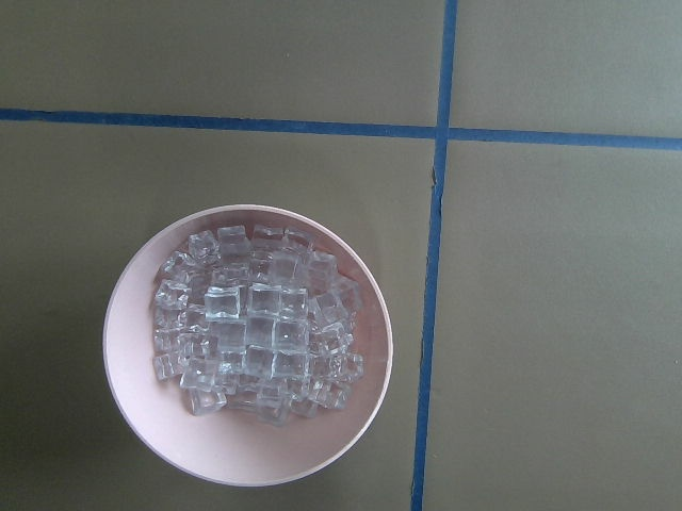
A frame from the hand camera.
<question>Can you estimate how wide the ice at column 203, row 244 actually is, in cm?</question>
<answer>2.1 cm</answer>
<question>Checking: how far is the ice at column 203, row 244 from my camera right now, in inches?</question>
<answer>14.7 in</answer>
